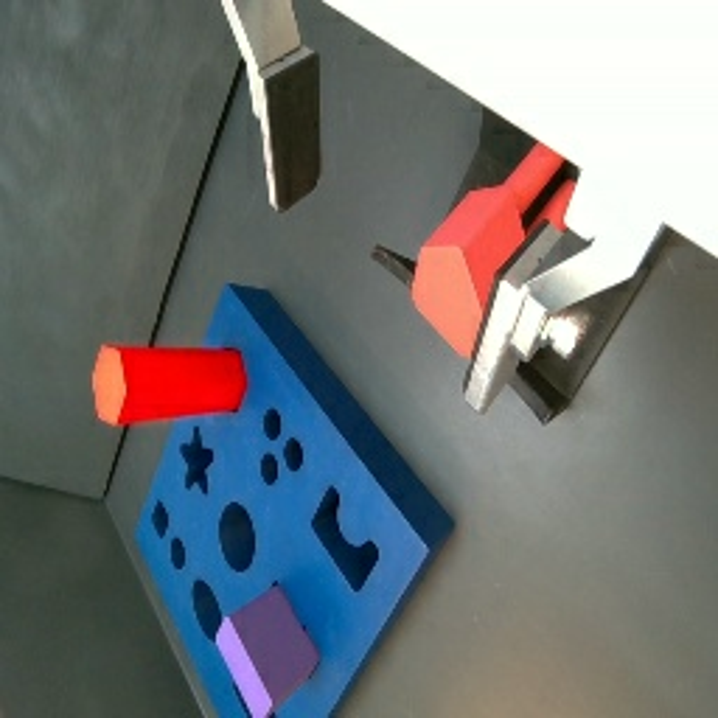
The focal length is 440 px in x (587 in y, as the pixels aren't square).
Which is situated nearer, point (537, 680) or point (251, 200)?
point (537, 680)

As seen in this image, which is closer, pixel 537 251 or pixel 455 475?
pixel 537 251

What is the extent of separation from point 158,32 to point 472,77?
419 millimetres

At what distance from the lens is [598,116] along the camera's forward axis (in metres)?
0.065

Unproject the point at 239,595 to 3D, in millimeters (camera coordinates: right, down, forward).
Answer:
(-91, 144, 359)

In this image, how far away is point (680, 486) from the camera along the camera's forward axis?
24.1cm

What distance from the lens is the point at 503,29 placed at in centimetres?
7.2

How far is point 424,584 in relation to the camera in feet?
1.062

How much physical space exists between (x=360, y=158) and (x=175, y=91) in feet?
0.657

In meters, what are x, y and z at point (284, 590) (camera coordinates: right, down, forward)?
(-0.050, 0.130, 0.333)

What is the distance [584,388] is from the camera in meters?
0.267

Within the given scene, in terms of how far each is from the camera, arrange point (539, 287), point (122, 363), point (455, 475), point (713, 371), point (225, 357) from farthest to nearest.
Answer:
point (225, 357), point (455, 475), point (122, 363), point (713, 371), point (539, 287)

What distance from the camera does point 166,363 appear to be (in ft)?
0.987

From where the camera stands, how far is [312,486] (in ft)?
1.043

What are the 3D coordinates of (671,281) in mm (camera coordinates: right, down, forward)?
(180, -34, 243)

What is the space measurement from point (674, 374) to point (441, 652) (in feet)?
0.673

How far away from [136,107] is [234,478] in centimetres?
28.3

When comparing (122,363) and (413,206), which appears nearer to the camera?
(122,363)

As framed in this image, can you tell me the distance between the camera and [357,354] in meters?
0.356

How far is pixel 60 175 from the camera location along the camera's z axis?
426mm

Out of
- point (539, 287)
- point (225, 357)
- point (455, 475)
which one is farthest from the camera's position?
point (225, 357)

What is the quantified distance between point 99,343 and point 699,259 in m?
0.537

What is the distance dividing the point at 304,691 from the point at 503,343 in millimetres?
291
